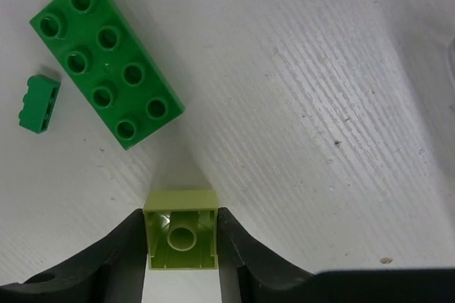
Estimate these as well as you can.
Someone behind the camera is looking at the lime yellow-green lego at (181,229). Which way should they turn their head to see the tiny dark green lego at (38,103), left or right?

left

If a person looks straight into the lens, is the lime yellow-green lego at (181,229) on their left side relative to the tiny dark green lego at (38,103)?

yes

Ranking the objects by how close they appear to the image's bottom edge, closest first, does the lime yellow-green lego at (181,229) rank above the flat dark green lego at (106,61)?

yes

